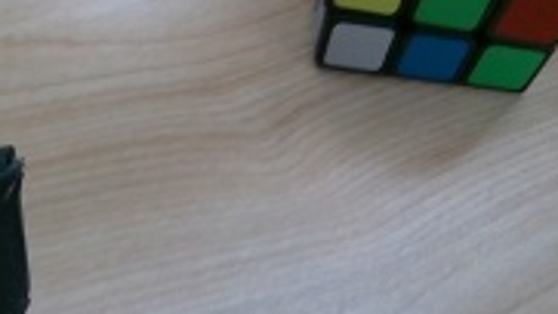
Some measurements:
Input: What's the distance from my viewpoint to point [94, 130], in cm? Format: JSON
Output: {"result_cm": 15.5}
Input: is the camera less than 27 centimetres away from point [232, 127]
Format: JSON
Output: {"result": true}
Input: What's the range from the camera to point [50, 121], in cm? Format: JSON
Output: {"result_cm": 15.5}
